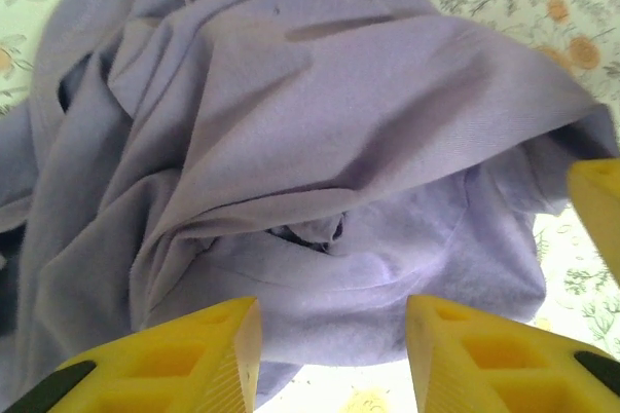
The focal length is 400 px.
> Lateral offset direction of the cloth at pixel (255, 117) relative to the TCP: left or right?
Left
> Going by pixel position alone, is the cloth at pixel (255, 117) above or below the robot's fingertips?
Above
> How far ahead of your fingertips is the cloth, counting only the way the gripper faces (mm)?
53 mm
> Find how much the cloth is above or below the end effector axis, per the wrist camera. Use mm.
Up by 30 mm
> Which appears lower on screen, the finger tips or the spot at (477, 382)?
The spot at (477, 382)
